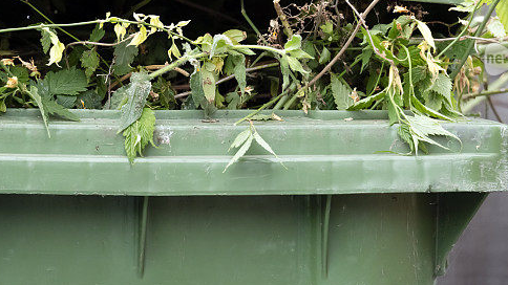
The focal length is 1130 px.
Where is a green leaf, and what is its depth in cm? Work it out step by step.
Position in the image: (134, 100)
Edge pixels: (120, 132), (145, 72)
Apparent size = sqrt((145 - 120)**2 + (132 - 72)**2) = 65 px
Real size ~ 4.5 cm
Distance = focal length * real size / apparent size = 1130 * 4.5 / 65 = 78.2 cm
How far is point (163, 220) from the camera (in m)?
0.792
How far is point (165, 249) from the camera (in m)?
0.793
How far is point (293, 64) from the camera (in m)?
0.807
